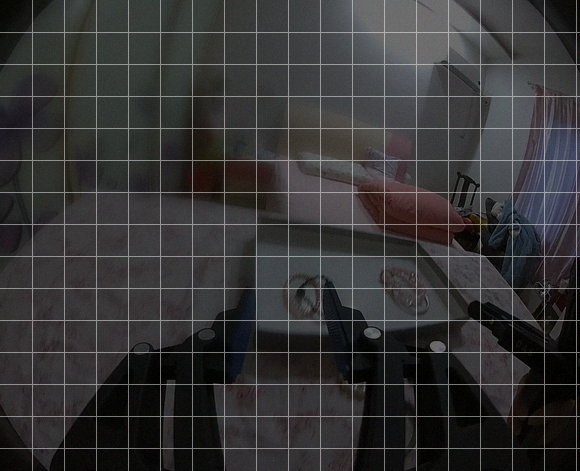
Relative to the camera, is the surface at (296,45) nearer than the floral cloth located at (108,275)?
No
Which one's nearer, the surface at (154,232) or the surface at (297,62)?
The surface at (154,232)
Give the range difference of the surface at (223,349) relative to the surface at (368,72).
-1.67 m
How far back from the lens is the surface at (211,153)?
1.87 m
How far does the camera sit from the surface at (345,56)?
1.65 m
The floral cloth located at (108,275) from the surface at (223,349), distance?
0.24 m
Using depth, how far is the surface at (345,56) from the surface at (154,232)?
2.37 m
